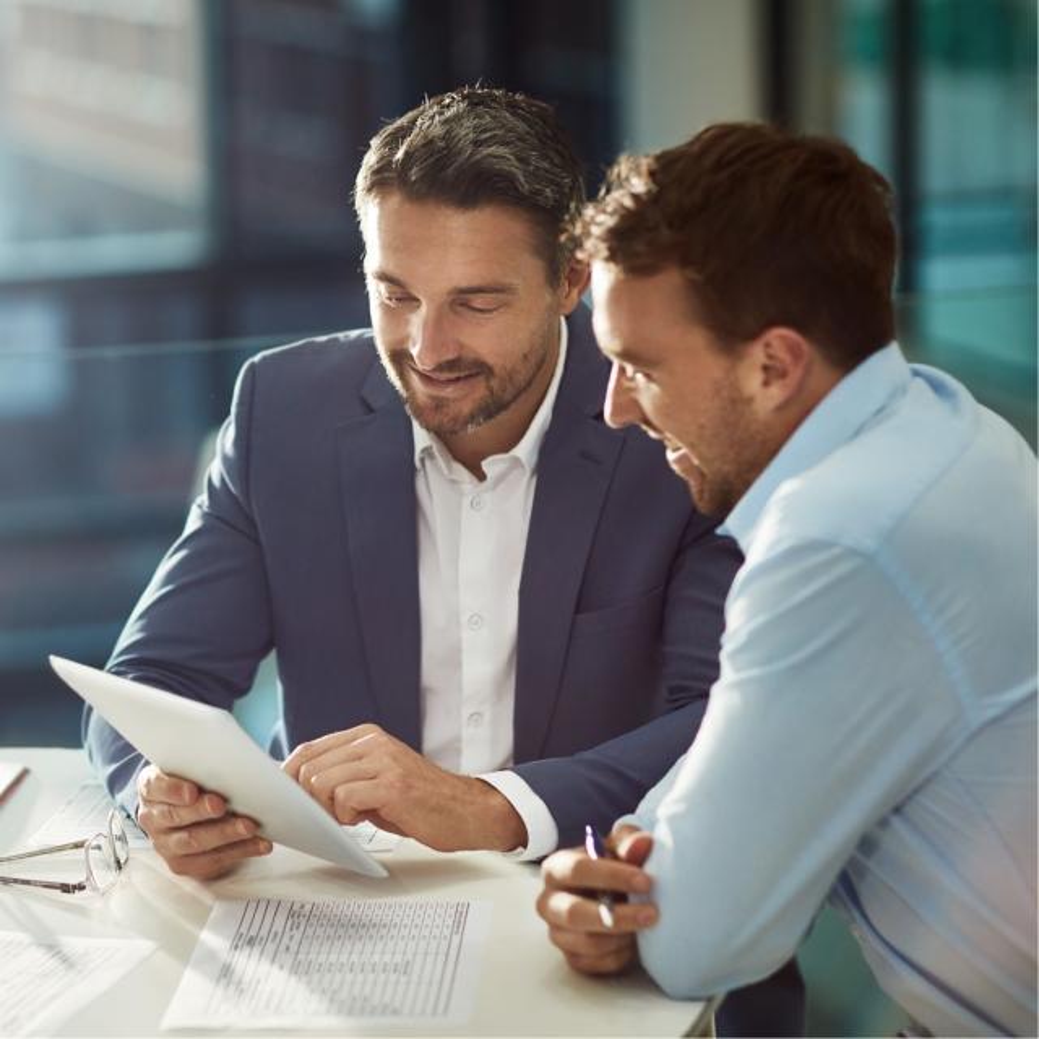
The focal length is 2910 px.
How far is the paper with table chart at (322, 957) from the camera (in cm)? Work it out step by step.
Opposite edges: (186, 965), (477, 969)
True size ≈ 16.8 cm
Size in the image = √((477 − 186)² + (969 − 965)²) = 291 px
Depth = focal length × true size / size in the image = 2910 × 16.8 / 291 = 168.0 cm
